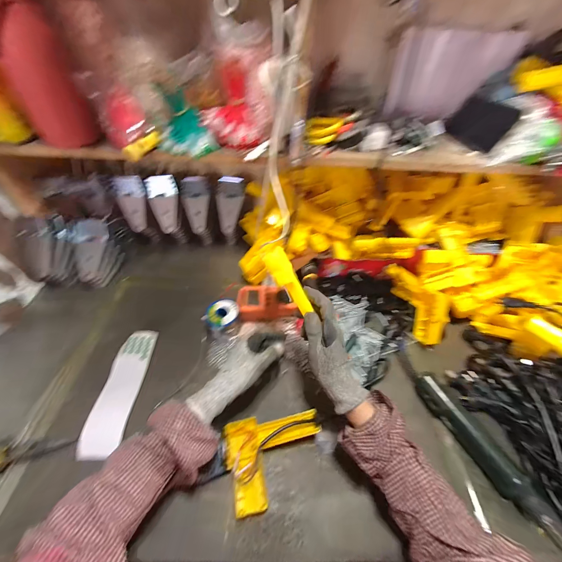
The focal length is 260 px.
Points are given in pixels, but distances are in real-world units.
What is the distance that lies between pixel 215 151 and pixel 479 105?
0.560 meters

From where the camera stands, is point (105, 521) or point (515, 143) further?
point (515, 143)

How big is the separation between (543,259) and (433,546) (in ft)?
1.867

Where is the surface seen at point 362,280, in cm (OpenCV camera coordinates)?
(20.2, -0.2, 64.6)

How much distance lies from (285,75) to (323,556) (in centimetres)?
66.9

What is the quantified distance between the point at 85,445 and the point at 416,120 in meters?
0.824

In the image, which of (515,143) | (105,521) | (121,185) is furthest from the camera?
(121,185)

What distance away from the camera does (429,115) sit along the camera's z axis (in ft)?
1.917

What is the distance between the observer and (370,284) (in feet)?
2.118

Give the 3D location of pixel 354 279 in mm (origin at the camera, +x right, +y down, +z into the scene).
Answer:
(183, -4, 649)

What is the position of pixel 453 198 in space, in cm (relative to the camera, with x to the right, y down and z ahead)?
(40.5, -19.4, 61.0)

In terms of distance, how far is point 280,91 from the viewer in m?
0.401

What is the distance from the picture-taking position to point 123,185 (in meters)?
0.648

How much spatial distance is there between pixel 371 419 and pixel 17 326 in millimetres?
756

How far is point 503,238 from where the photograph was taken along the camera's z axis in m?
0.614

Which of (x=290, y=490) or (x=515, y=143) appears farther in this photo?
(x=515, y=143)

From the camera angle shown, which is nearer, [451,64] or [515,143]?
[515,143]

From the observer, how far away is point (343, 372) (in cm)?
36.6

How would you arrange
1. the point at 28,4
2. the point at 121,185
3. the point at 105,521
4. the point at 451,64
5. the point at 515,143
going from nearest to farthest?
the point at 105,521, the point at 28,4, the point at 515,143, the point at 451,64, the point at 121,185

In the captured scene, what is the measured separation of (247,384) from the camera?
37.6 centimetres

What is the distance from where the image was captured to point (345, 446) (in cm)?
34.9

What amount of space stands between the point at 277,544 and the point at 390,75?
85.8 centimetres

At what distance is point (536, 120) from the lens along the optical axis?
422mm
